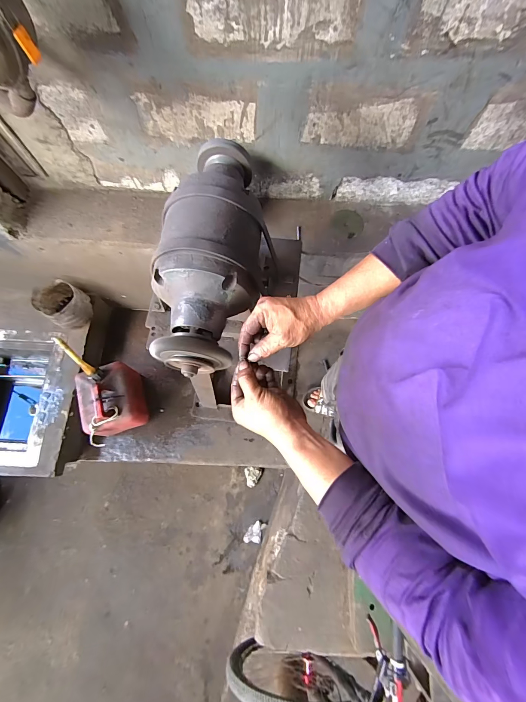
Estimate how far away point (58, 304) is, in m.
1.191
